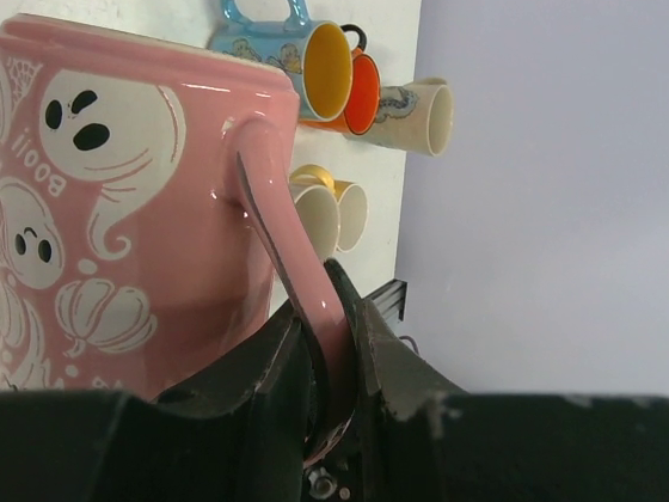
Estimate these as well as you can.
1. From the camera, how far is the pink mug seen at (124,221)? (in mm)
Roughly 118 mm.
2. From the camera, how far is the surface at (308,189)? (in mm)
Roughly 393 mm.
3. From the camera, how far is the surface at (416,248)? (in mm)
Roughly 966 mm.
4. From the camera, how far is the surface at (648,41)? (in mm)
Roughly 683 mm.
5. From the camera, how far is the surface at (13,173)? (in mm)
Roughly 119 mm.
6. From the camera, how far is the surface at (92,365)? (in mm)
Roughly 129 mm.
